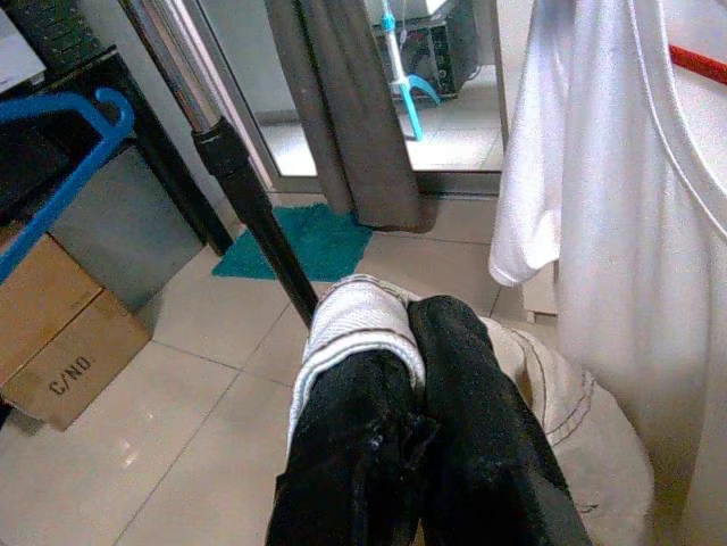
Give a pixel on a white cloth, and its distance along the optical axis in m.
(354, 319), 0.075 m

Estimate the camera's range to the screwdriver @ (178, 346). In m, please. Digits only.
Not visible.

